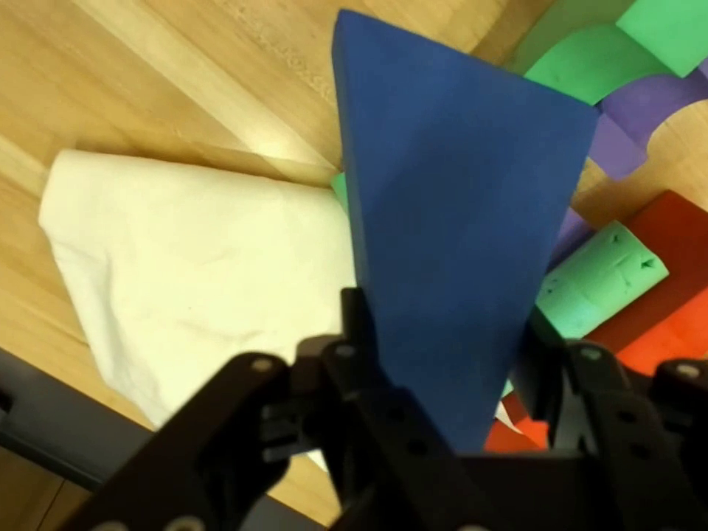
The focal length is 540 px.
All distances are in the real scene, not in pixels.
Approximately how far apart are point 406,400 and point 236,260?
0.248m

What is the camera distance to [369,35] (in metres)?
0.135

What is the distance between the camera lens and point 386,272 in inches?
5.58

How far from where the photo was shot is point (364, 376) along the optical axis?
0.115 meters

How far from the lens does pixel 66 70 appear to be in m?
0.296

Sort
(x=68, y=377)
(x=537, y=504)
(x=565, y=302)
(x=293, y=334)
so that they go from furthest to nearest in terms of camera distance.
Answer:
(x=68, y=377), (x=293, y=334), (x=565, y=302), (x=537, y=504)

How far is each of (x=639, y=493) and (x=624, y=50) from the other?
194 mm

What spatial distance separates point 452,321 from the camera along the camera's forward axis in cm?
14.6

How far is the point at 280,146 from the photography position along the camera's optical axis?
313 mm

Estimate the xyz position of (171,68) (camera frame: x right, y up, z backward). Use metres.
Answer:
(-0.099, 0.107, -0.291)

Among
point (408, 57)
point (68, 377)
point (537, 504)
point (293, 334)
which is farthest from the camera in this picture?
point (68, 377)

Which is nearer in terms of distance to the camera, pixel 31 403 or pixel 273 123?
pixel 273 123

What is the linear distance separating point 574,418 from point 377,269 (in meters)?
0.058

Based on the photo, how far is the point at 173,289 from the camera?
1.116 ft

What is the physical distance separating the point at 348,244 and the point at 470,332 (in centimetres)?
18.7

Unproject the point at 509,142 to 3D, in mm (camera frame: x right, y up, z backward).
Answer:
(41, 32, -144)

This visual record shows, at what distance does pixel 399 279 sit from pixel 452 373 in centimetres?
3.0

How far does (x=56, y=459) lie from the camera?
2.424 metres

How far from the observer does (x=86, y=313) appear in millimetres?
365

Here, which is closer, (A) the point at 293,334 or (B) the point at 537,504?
(B) the point at 537,504

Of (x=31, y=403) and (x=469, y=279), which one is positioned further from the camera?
(x=31, y=403)

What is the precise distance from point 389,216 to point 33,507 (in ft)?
9.033

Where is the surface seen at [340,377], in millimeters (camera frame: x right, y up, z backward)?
(-3, -24, -114)
